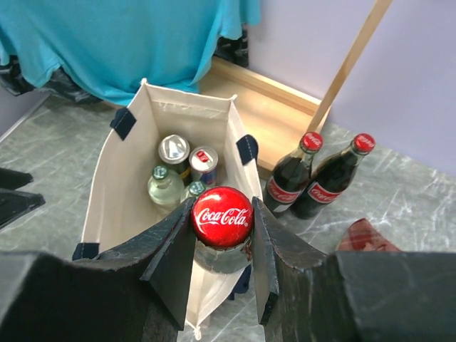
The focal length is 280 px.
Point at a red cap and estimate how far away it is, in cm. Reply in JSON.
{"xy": [222, 214], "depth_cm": 12.1}
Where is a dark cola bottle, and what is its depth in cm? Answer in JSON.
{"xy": [333, 176], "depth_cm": 43.7}
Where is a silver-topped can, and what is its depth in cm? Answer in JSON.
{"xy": [174, 147], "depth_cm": 49.6}
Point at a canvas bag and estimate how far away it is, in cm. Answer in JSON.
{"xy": [160, 112], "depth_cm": 45.6}
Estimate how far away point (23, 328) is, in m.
0.034
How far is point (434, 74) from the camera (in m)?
0.520
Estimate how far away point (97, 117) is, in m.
0.686
